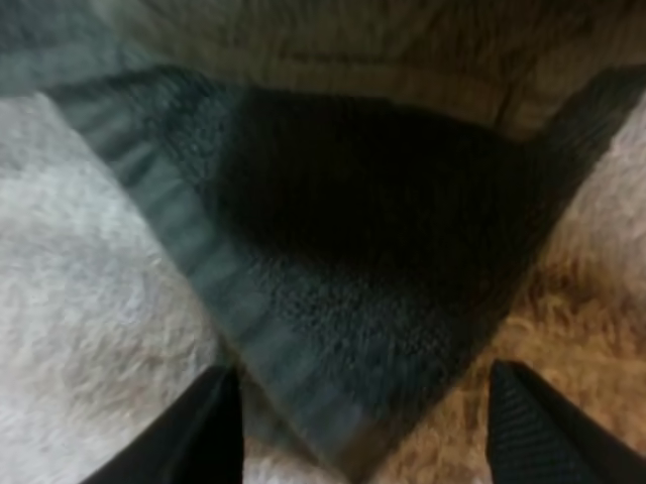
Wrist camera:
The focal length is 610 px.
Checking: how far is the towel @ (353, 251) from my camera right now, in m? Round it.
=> ~0.14 metres
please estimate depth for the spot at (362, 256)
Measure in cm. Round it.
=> ~14 centimetres
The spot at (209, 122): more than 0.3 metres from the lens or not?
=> no
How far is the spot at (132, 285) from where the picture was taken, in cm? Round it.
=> ~16 centimetres
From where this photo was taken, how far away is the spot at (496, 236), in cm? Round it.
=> ~15 centimetres
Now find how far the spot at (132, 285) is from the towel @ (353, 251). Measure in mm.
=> ~61 millimetres
